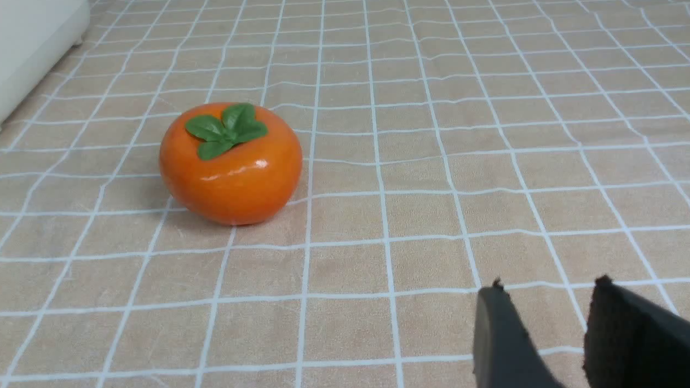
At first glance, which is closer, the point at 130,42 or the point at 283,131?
the point at 283,131

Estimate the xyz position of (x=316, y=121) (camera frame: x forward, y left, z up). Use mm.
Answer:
(403, 23, 58)

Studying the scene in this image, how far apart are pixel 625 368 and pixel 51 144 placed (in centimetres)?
42.7

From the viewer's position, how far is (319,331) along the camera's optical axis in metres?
0.253

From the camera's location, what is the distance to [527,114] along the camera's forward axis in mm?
390

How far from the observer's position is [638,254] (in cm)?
27.7

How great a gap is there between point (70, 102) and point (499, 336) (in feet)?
1.537

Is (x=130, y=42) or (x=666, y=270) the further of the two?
(x=130, y=42)

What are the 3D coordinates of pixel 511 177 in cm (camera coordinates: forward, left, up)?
(33.4, -11.2, 1.1)

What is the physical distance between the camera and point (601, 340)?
0.100m

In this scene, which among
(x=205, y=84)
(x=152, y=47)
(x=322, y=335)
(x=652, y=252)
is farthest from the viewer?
(x=152, y=47)

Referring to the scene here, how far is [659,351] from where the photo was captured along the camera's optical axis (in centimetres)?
8.2

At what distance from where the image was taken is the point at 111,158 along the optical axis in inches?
15.00

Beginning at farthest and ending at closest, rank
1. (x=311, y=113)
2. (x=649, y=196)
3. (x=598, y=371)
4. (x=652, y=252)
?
1. (x=311, y=113)
2. (x=649, y=196)
3. (x=652, y=252)
4. (x=598, y=371)

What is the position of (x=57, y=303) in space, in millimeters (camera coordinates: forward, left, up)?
(280, 160, -61)

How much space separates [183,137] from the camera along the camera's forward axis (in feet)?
0.974

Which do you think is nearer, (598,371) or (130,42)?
(598,371)

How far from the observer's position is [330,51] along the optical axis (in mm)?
497

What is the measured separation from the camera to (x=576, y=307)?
254mm

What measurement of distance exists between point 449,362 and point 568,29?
399 millimetres

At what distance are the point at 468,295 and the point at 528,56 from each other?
28.8 centimetres

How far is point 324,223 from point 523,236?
0.121 meters

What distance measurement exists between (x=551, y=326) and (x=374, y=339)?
0.291 ft
